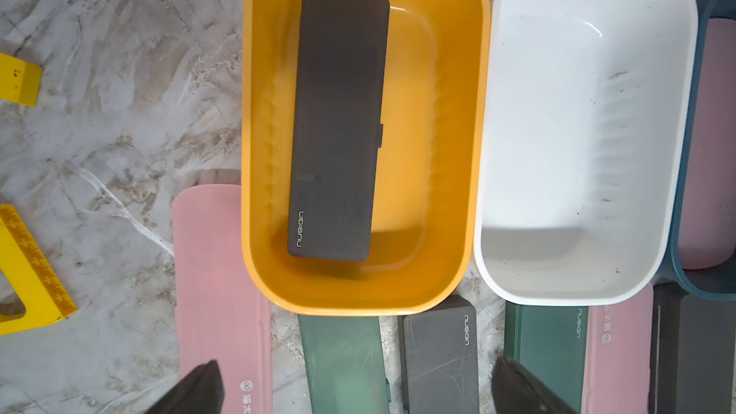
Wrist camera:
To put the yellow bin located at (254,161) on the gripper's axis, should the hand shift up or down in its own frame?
up
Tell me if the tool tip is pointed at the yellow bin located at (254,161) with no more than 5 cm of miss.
no
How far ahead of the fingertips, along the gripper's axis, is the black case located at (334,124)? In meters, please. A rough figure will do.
0.17 m
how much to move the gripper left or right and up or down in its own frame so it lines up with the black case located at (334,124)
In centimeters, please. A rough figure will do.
2 cm left and 4 cm up
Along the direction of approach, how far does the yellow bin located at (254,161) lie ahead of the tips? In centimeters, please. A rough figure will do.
13 cm
